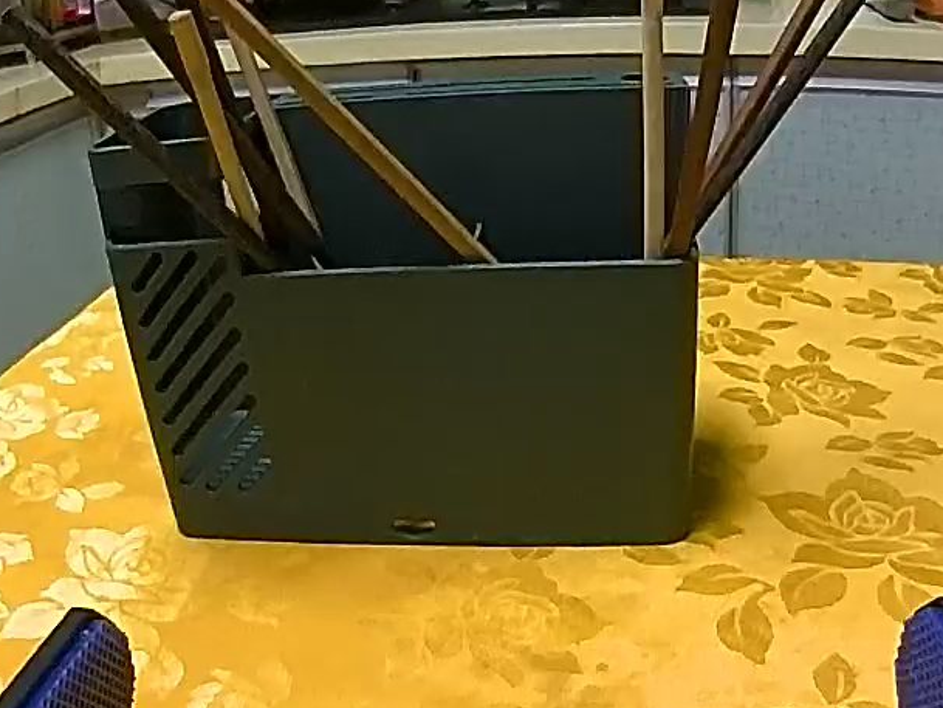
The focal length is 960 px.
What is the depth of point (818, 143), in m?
1.012
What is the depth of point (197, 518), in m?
0.370
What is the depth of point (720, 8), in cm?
24.5
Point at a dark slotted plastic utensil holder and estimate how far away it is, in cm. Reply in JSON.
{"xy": [406, 389], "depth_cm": 33.2}
